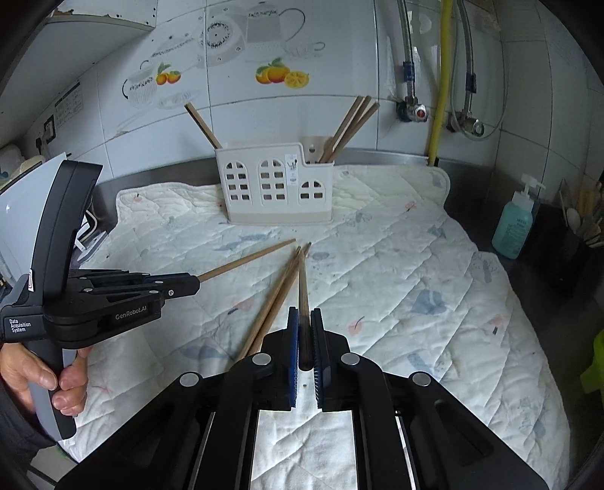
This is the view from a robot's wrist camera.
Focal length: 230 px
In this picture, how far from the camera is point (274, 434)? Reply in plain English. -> 0.144m, roughly.
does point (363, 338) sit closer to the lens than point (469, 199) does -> yes
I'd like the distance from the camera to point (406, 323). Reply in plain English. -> Close to 0.223m.
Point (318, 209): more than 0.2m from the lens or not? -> yes
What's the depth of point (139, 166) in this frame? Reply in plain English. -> 0.443m from the camera.
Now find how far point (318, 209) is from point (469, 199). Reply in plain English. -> I'd say 0.370m.
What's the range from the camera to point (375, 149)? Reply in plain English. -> 0.418m.
